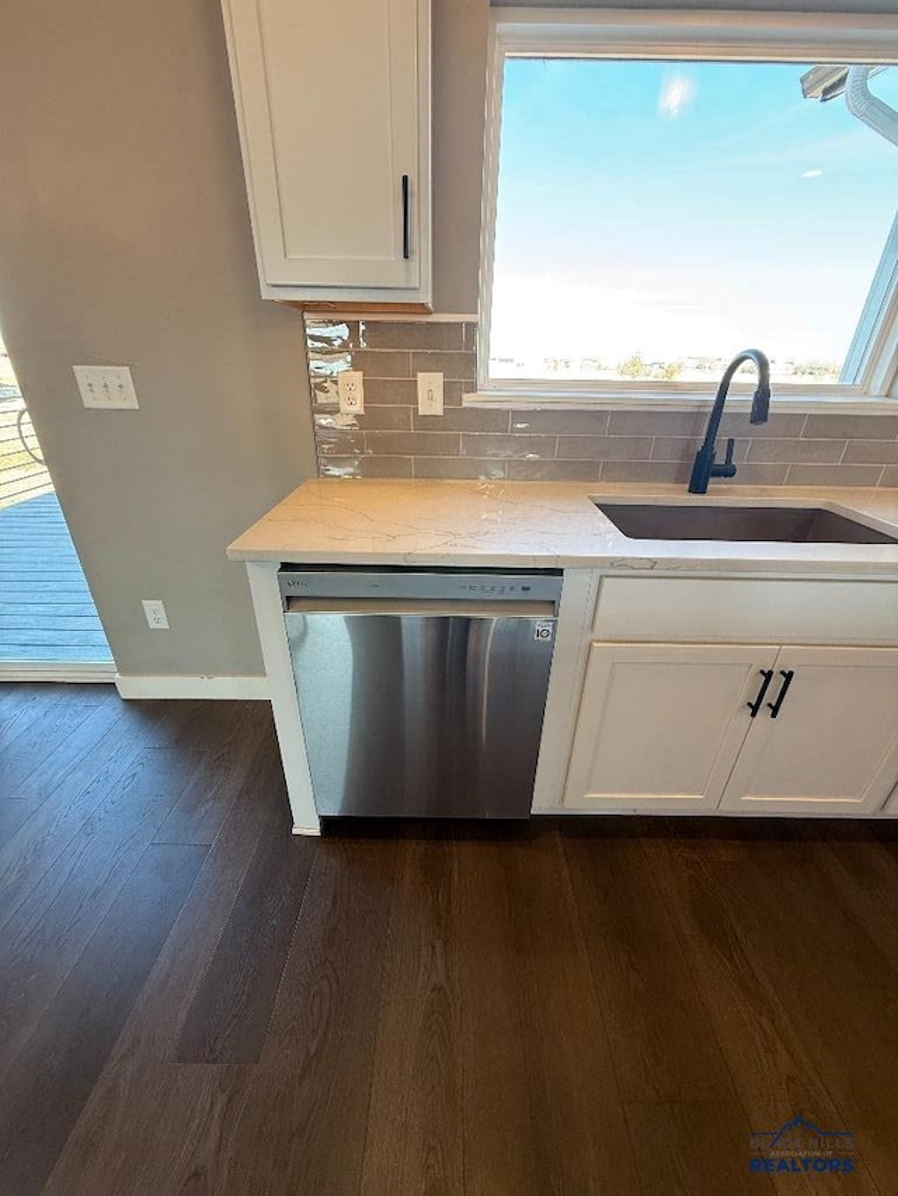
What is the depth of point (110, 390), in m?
1.559
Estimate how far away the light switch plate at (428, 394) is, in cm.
154.9
